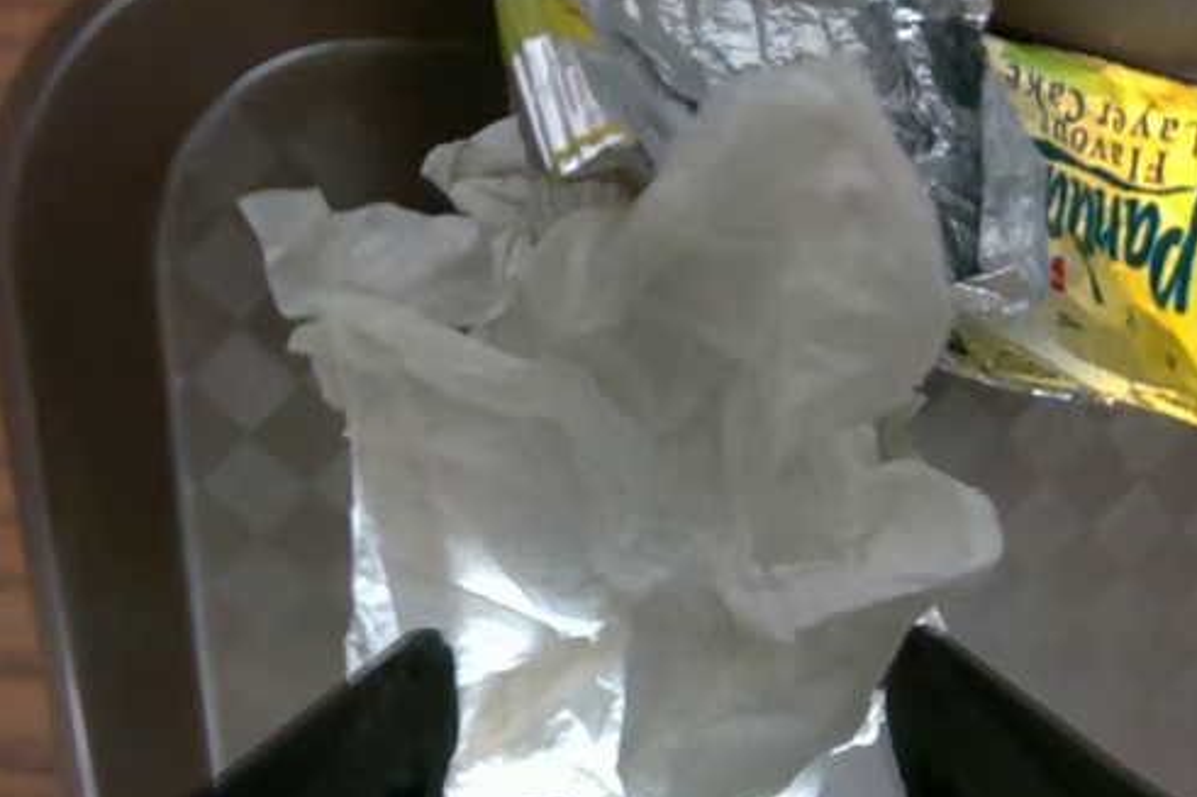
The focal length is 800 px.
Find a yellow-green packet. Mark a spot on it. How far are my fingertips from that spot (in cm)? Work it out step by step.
Where the fingertips would meet: at (654, 669), depth ≈ 9.5 cm
Yellow-green packet: at (1176, 327), depth ≈ 11.7 cm
Ahead = object depth - fingertip depth = 11.7 - 9.5 = 2.2 cm
Right of the fingertips ≈ 7.7 cm
Down from the fingertips ≈ -4.3 cm
Total distance = √(ahead² + right² + down²) = √(2.2² + 7.7² + (-4.3)²) = 9.1 cm
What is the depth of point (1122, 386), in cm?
11.6
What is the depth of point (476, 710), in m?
0.10
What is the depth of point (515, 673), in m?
0.10
